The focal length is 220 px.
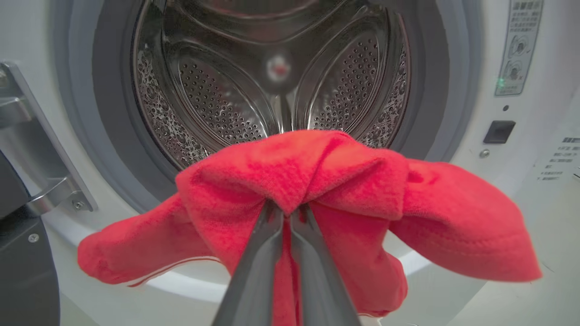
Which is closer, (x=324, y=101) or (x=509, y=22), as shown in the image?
(x=509, y=22)

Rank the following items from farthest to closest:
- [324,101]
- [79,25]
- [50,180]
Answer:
[324,101] > [50,180] > [79,25]

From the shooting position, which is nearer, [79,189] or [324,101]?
[79,189]

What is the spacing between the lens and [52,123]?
0.18 meters

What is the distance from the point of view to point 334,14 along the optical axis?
0.42 metres

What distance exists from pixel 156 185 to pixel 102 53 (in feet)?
0.43

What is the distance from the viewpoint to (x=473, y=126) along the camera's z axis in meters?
0.19

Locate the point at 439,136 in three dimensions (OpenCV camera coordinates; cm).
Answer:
(13.2, -3.4, 19.3)

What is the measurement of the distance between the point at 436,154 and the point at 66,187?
347mm

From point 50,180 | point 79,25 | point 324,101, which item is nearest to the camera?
point 79,25

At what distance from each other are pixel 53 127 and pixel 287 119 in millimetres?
421

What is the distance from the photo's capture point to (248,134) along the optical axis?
56.4 centimetres

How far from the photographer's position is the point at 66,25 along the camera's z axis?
0.467 ft

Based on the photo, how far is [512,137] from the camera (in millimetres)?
196

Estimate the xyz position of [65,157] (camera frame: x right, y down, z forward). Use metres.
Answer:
(-0.204, -0.015, 0.195)

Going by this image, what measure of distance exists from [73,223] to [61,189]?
6.0 cm

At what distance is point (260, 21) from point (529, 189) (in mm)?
484

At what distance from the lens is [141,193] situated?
22.5cm

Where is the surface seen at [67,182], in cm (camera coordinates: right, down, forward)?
(-20.9, 0.8, 20.2)

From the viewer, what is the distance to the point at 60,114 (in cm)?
17.8

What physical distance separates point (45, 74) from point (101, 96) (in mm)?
38

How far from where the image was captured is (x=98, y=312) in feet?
1.00

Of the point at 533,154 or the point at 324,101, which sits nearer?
the point at 533,154
